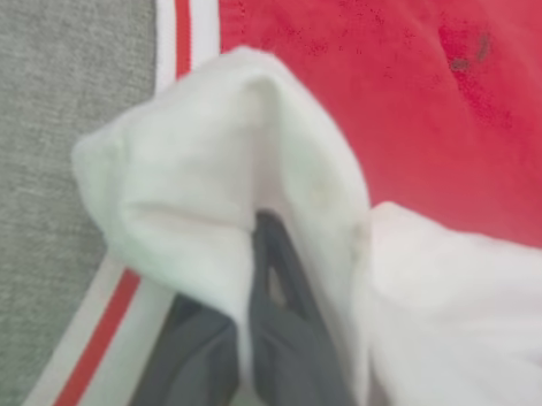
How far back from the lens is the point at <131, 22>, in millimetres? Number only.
137
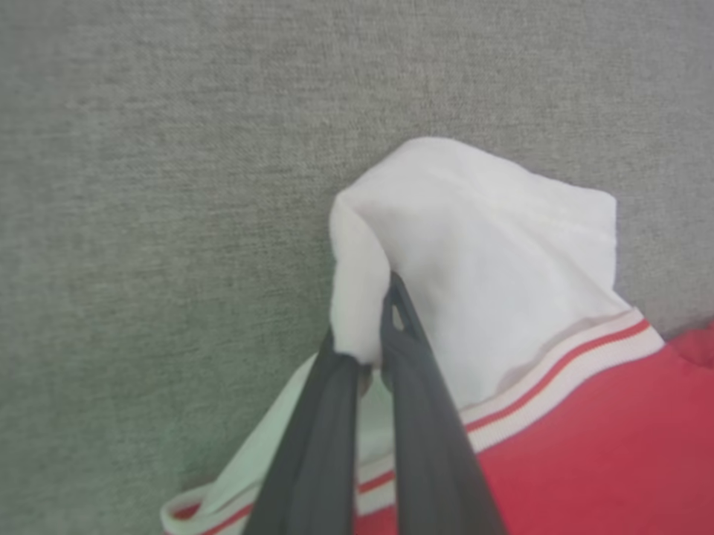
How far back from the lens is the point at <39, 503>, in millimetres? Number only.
103
